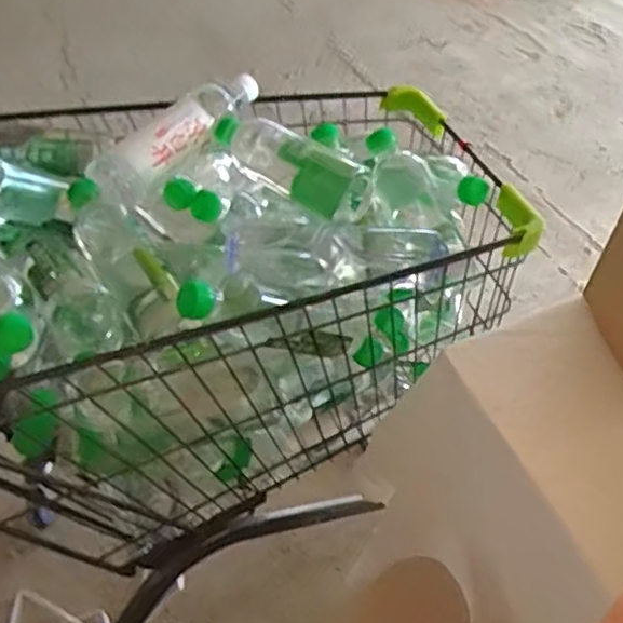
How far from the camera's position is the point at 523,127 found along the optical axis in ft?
6.648

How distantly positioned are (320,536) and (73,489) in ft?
2.258

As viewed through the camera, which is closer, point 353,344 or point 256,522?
point 353,344

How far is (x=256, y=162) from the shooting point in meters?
0.804

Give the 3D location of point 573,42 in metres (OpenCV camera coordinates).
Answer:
(0.931, -0.954, 2.348)

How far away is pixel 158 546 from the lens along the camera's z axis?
0.789m

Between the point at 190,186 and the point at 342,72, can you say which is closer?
the point at 190,186

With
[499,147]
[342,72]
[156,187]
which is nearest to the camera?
[156,187]

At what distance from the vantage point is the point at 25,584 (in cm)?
125.2

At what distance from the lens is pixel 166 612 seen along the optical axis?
3.900ft

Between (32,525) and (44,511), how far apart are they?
0.019 m

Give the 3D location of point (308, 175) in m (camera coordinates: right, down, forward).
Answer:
(-0.003, -0.139, 0.676)

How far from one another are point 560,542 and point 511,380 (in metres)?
0.134

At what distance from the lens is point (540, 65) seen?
7.442ft

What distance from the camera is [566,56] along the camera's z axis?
229.4 centimetres

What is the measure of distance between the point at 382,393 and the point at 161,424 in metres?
0.264

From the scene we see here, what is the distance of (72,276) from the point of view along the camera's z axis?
1.936 ft

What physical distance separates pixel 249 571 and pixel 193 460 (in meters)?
0.601

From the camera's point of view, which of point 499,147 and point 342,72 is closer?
point 499,147

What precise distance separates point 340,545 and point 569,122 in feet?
4.743

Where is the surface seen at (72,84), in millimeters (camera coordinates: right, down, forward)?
(-796, -756, 2205)

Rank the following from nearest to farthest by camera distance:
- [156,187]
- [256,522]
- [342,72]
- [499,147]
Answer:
1. [156,187]
2. [256,522]
3. [499,147]
4. [342,72]

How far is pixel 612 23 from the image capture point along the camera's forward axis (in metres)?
2.417
